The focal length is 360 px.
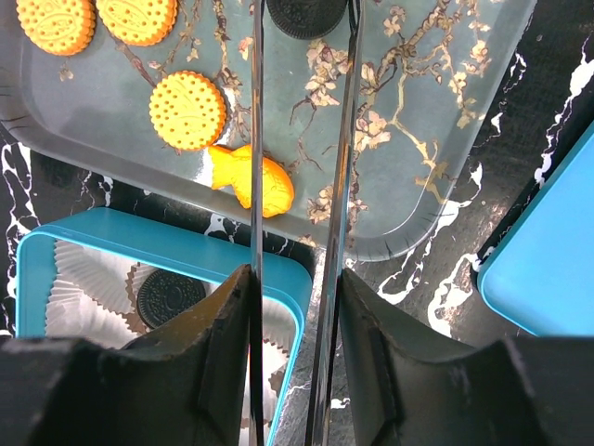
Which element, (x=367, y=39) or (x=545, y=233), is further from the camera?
(x=545, y=233)

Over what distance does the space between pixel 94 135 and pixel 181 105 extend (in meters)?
0.075

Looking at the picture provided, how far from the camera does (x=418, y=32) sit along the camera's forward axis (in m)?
0.208

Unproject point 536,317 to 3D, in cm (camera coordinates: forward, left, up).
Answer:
(24.8, -16.3, -6.2)

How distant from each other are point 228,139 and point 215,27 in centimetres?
6.7

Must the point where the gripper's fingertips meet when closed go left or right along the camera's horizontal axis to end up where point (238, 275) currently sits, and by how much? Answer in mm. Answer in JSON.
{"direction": "left", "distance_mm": 21}

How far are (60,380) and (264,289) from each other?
0.593ft

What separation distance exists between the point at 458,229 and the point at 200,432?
21.6 centimetres

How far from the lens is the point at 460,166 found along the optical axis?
21.3 cm

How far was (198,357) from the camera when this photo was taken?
0.214 ft

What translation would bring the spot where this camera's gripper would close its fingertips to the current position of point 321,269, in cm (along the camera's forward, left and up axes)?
(11.3, -1.7, -1.1)

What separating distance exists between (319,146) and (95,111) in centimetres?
15.5

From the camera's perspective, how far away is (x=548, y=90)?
21.3cm

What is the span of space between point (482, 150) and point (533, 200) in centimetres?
4.4

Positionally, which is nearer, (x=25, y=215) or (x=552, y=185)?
(x=552, y=185)

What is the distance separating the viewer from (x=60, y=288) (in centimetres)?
26.4

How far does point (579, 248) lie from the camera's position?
23.2 centimetres

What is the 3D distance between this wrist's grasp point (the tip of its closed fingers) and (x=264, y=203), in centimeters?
9.0

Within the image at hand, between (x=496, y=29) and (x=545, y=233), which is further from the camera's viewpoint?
(x=545, y=233)

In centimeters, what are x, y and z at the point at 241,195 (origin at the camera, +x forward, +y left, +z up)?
(23.5, 3.8, 2.0)

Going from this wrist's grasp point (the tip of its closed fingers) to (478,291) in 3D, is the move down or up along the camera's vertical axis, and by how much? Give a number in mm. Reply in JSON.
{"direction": "down", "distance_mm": 25}

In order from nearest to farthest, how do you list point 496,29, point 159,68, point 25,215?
point 496,29 → point 159,68 → point 25,215

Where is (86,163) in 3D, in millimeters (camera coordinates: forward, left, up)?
(246, 146, 43)

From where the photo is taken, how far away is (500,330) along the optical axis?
0.844 feet

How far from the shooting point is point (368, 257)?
235 mm

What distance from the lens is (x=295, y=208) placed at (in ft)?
0.809

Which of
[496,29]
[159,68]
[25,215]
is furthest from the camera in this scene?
[25,215]
